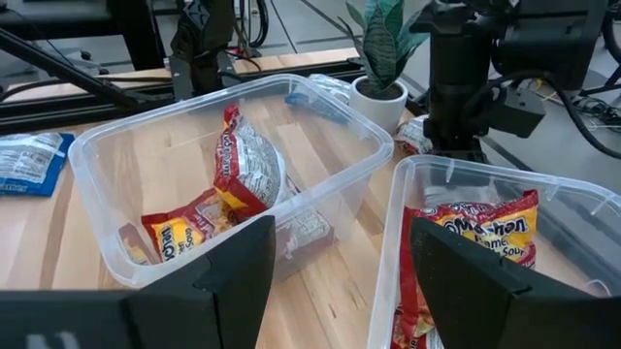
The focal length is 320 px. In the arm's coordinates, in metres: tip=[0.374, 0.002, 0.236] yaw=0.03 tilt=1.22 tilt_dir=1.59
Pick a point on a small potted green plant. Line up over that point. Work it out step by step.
Small potted green plant: pixel (389, 44)
Going straight down, the gripper lands: below the picture
Gap right in the picture ≈ 0.097 m
Gap up in the picture ≈ 0.399 m
Picture right, in the arm's axes = (cos(yaw), sin(yaw)) = (cos(0.03), sin(0.03)) = (1.000, 0.030)
Picture up, in the arm's axes = (-sin(yaw), cos(yaw)) = (-0.030, 1.000)
Move = gap right × picture right + gap up × picture up = 0.097 × (1.000, 0.030) + 0.399 × (-0.030, 1.000) = (0.085, 0.402) m
New position = tip + move = (0.374, 0.002) + (0.085, 0.402) = (0.459, 0.404) m
Length of the move = √(0.085² + 0.402²) = 0.411 m
Lined up before the move (within 0.02 m)? 0.411 ≥ 0.02, so no
